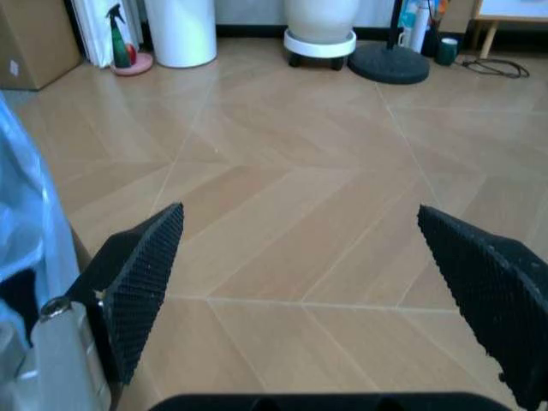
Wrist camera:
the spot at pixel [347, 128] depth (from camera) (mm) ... 1058
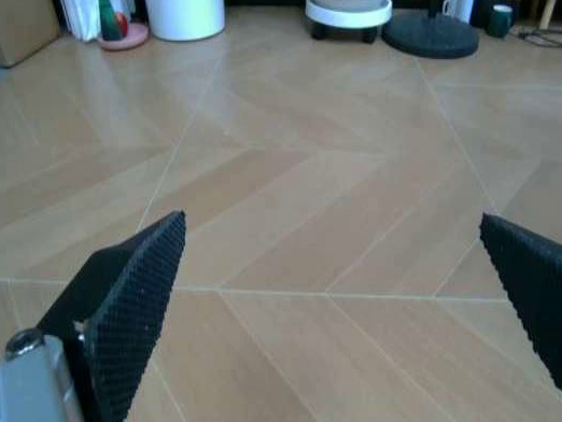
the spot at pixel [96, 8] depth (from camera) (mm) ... 1542
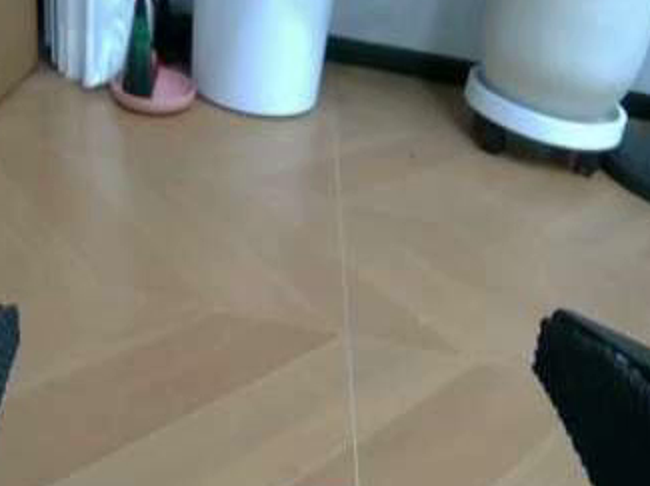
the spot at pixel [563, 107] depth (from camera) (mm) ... 1645
